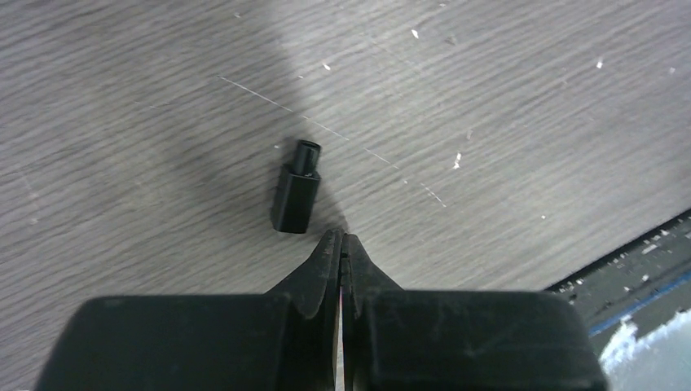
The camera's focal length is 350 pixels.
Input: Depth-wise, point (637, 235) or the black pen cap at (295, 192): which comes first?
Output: The black pen cap at (295, 192) is closer.
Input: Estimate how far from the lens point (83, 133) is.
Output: Looks like 10.6 cm.
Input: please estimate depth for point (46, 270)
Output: Roughly 12.0 cm from the viewpoint.
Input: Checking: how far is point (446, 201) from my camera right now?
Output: About 16.3 cm from the camera.
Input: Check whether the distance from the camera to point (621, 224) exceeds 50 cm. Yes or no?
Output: no
